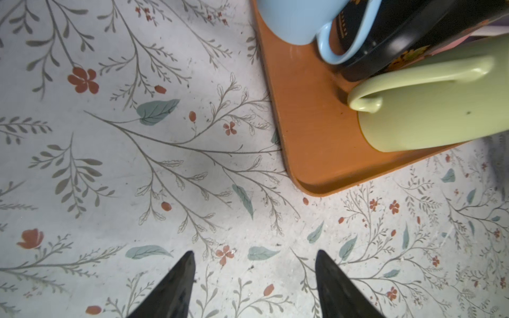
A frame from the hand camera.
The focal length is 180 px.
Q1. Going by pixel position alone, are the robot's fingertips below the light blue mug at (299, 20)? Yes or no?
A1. Yes

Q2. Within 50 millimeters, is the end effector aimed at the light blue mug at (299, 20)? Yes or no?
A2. No

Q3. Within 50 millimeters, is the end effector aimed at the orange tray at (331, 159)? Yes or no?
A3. No

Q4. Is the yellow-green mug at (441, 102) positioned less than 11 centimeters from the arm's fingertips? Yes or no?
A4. No

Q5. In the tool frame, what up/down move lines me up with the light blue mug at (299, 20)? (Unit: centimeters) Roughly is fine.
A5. Up by 12 centimeters

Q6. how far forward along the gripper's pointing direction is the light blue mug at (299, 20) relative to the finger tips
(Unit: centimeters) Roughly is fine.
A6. ~14 centimeters

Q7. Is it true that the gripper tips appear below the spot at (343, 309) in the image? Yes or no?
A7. No

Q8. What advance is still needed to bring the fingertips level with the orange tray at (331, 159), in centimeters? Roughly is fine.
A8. ~11 centimeters

